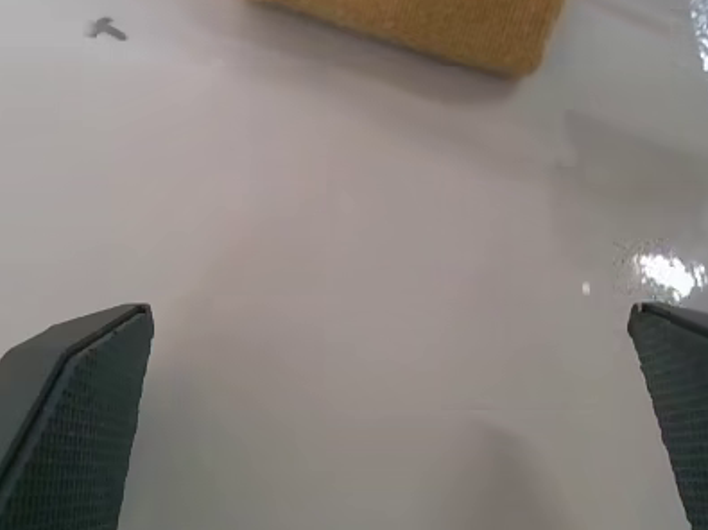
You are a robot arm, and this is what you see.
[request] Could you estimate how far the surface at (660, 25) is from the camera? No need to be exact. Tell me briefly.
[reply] Estimated at 0.23m.
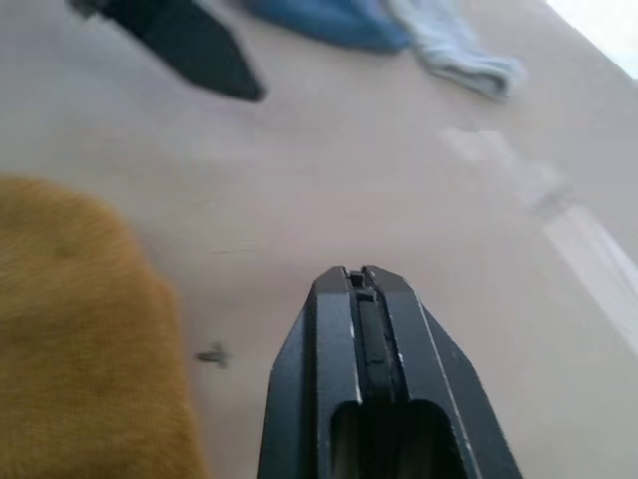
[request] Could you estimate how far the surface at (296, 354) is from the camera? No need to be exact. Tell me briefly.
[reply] Estimated at 0.07m.
